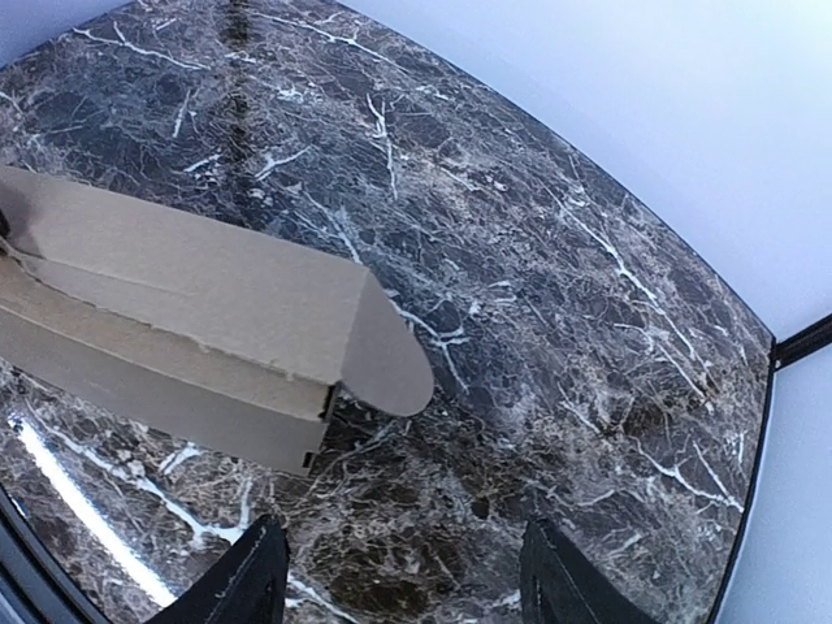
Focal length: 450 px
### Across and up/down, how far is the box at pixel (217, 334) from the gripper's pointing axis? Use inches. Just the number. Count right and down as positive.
-2.0, -1.3

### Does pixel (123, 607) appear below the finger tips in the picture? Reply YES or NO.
YES

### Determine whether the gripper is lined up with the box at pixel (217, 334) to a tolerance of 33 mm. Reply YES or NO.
NO

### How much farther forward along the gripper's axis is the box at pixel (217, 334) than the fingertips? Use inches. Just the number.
1.5

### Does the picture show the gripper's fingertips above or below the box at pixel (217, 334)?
below

